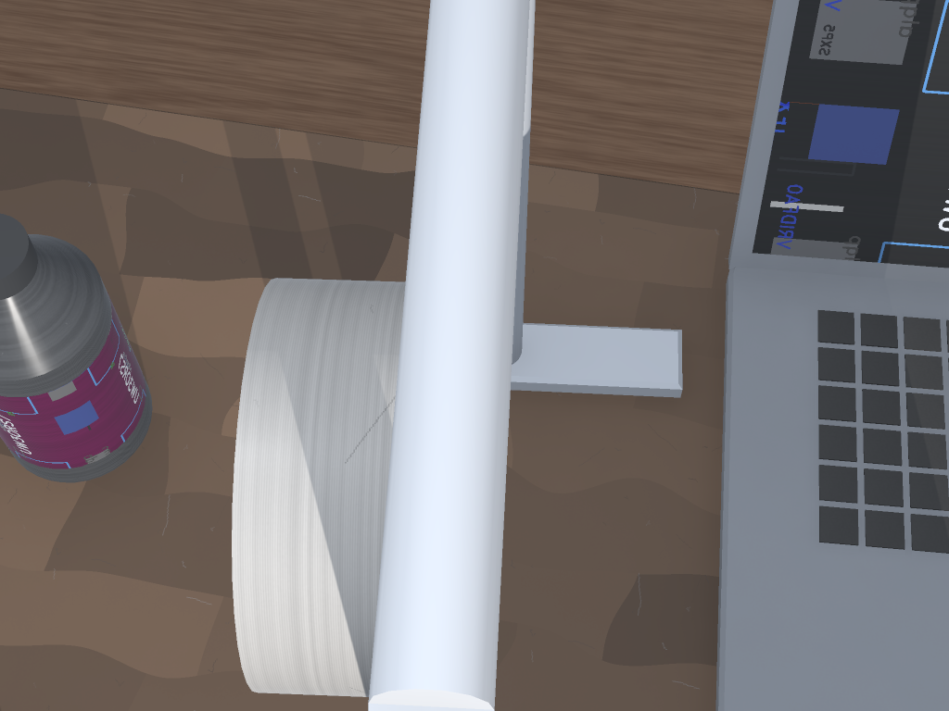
[request] In this image, which is closer: point <705, 533> or point <588, 142>?
[reply] Point <705, 533>
[request] Estimate how far point <501, 499> lies from point <588, 142> in the physical scene. Round it.
[reply] ~4 ft
[request] How far does point <388, 114> lie from the point of view of this shot? Round it.
[reply] ~5 ft
[request] Depth to point <323, 63>, please. Round it.
[reply] ~5 ft
[request] Camera-to-point <539, 34> range? Round it.
[reply] ~5 ft
[request] What's the camera's distance to point <879, 452>? Round it.
[reply] ~2 ft
